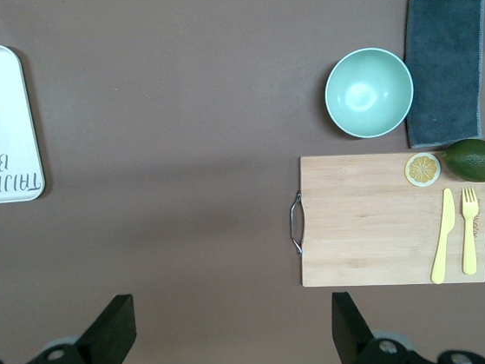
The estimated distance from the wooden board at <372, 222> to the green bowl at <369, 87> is 23 centimeters.
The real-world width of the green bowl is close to 13 centimeters.
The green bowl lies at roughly 54 centimeters from the camera.
